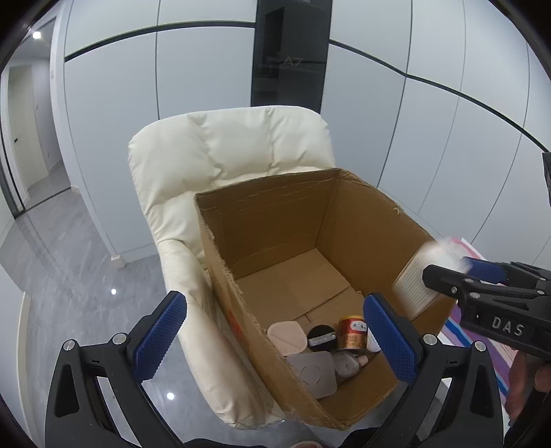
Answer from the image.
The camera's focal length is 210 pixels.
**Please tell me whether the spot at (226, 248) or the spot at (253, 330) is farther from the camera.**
spot at (226, 248)

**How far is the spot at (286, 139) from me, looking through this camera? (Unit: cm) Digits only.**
50.5

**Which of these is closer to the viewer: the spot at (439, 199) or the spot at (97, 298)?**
spot at (97, 298)

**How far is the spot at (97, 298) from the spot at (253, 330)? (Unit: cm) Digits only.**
106.7

